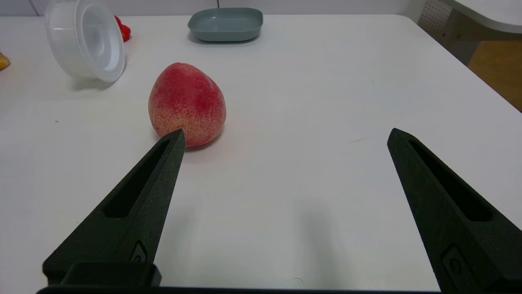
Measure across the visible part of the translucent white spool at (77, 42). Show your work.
Real span ≈ 9.8 cm
Opposite edges: (47, 42), (124, 42)
Span in the image = 124 - 47 = 77 px
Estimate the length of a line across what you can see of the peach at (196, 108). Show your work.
Real span ≈ 6.9 cm
Opposite edges: (151, 91), (225, 120)
Span in the image = sqrt((225 - 151)^2 + (120 - 91)^2) = 79 px
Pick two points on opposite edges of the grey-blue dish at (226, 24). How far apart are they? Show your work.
Real span ≈ 13.7 cm
Opposite edges: (188, 24), (262, 24)
Span in the image = 262 - 188 = 74 px
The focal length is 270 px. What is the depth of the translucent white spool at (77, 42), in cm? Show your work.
Distance = focal length * real span / span in the image = 270 * 9.8 / 77 = 34.4 cm
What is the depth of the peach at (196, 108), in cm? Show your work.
Distance = focal length * real span / span in the image = 270 * 6.9 / 79 = 23.6 cm
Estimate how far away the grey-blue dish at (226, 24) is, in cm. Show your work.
Distance = focal length * real span / span in the image = 270 * 13.7 / 74 = 50.0 cm
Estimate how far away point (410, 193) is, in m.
0.098
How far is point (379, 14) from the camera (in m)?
0.569
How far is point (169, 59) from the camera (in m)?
0.419
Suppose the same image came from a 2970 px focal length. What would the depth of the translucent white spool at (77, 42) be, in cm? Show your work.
Distance = focal length * real span / span in the image = 2970 * 9.8 / 77 = 378.0 cm
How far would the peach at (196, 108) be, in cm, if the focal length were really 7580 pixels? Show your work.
Distance = focal length * real span / span in the image = 7580 * 6.9 / 79 = 662.1 cm
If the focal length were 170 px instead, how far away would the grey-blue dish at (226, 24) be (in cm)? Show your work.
Distance = focal length * real span / span in the image = 170 * 13.7 / 74 = 31.5 cm
